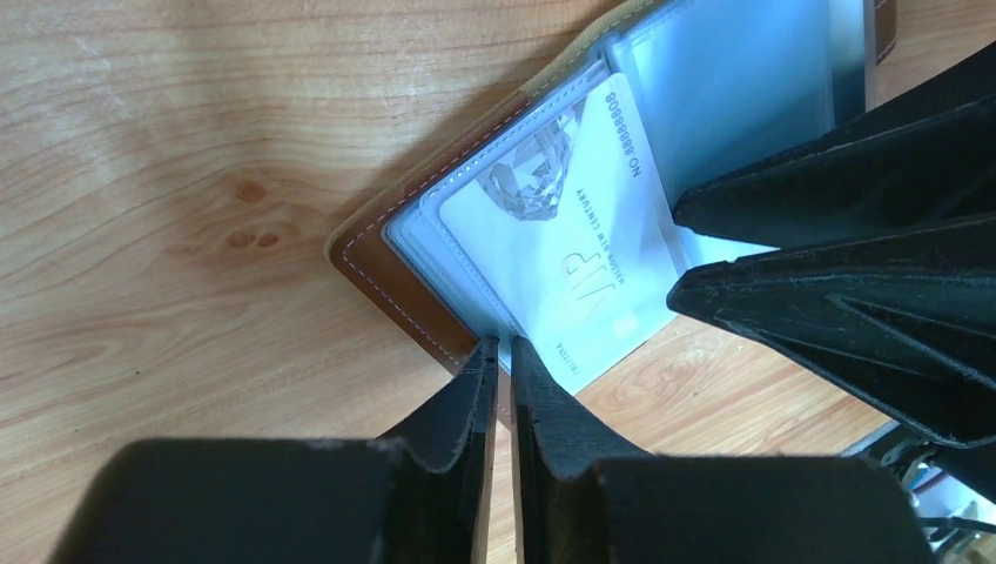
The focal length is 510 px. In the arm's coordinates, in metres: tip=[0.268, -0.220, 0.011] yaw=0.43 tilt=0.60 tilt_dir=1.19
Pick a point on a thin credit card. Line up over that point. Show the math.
Thin credit card: at (558, 217)
Where the gripper would land: (493, 335)
Gap right in the picture: about 0.013 m
Gap up in the picture: about 0.039 m
Picture right, in the arm's axes = (cos(yaw), sin(yaw)) = (cos(0.43), sin(0.43)) = (0.909, 0.417)
Picture up, in the arm's axes = (-sin(yaw), cos(yaw)) = (-0.417, 0.909)
Move = gap right * picture right + gap up * picture up = 0.013 * (0.909, 0.417) + 0.039 * (-0.417, 0.909) = (-0.004, 0.041) m
New position = tip + move = (0.268, -0.220) + (-0.004, 0.041) = (0.264, -0.179) m
Length of the move = sqrt((-0.004)^2 + 0.041^2) = 0.041 m
Lined up before the move (within 0.02 m)? 0.041 >= 0.02, so no
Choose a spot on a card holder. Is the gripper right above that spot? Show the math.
Card holder: at (399, 288)
Where the gripper would land: (493, 335)
Gap right in the picture: about -0.028 m
Gap up in the picture: about 0.024 m
Picture right, in the arm's axes = (cos(yaw), sin(yaw)) = (cos(0.43), sin(0.43)) = (0.909, 0.417)
Picture up, in the arm's axes = (-sin(yaw), cos(yaw)) = (-0.417, 0.909)
Move = gap right * picture right + gap up * picture up = -0.028 * (0.909, 0.417) + 0.024 * (-0.417, 0.909) = (-0.035, 0.010) m
New position = tip + move = (0.268, -0.220) + (-0.035, 0.010) = (0.233, -0.210) m
Length of the move = sqrt((-0.035)^2 + 0.010^2) = 0.036 m
Lined up (within 0.02 m)? 0.036 >= 0.02, so no
